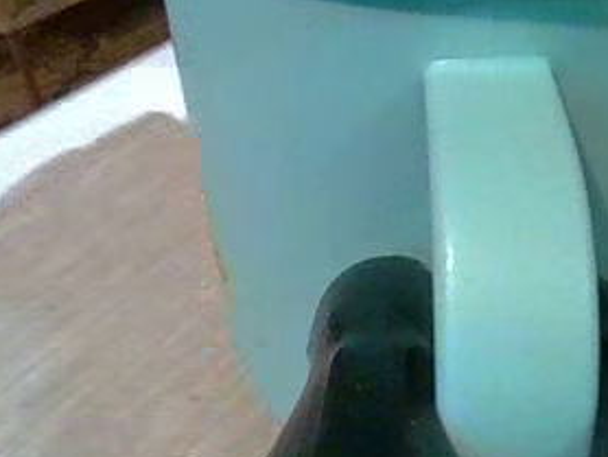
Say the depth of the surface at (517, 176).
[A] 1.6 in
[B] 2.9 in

B

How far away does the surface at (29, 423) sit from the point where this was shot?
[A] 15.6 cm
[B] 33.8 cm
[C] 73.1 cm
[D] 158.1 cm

A

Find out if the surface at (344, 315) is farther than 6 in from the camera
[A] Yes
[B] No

B

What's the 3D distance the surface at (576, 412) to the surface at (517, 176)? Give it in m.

0.020 m

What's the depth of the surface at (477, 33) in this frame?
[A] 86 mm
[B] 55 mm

A

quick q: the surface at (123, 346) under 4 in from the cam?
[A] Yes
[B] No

B

